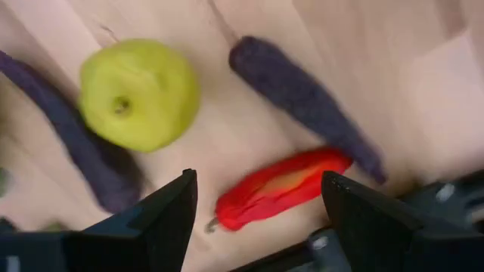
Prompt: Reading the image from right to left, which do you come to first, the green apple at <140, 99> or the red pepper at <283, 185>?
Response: the red pepper

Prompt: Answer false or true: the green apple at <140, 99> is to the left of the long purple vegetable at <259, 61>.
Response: true

